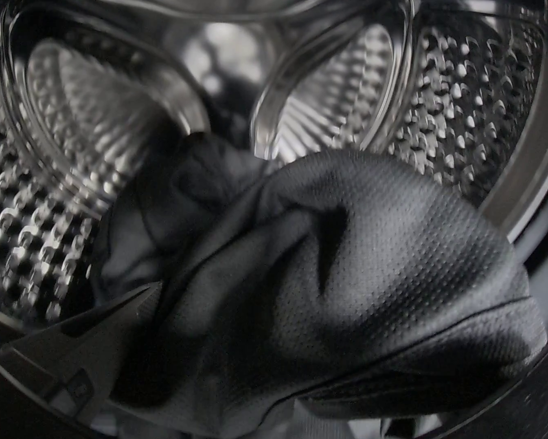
Assess if pixel [281, 33] is at a larger distance from the camera than pixel [191, 18]. (Y/N)
=> Y
Find the depth of pixel [184, 41]. I need it in millimeters. Roughly is fine. Tell me briefly.
=> Looking through the camera, pixel [184, 41] is about 129 millimeters away.
Estimate the camera's range to pixel [197, 56]. I need it in millimeters. Roughly is fine. Tell me briefly.
=> From the viewpoint of this photo, pixel [197, 56] is 140 millimeters away.
